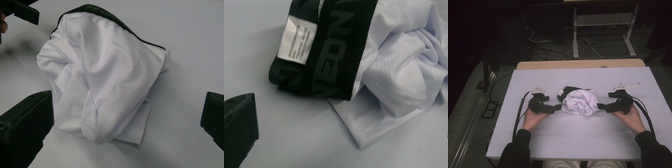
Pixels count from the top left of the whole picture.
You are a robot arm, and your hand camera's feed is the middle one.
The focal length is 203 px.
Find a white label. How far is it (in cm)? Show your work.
Position in the image: (297, 39)
Edges: (291, 60), (303, 19)
Span in pixels = √((303 - 291)² + (60 - 19)²) = 43 px
True span ≈ 3.0 cm
Distance from the camera = focal length · true span / span in pixels = 203 · 3.0 / 43 = 14.2 cm
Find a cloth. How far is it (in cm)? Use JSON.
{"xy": [409, 64], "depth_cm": 14.9}
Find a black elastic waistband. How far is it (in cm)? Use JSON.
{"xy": [340, 41], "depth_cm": 13.8}
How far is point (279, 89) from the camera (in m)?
0.164
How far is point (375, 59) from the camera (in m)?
0.141
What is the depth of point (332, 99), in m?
0.169
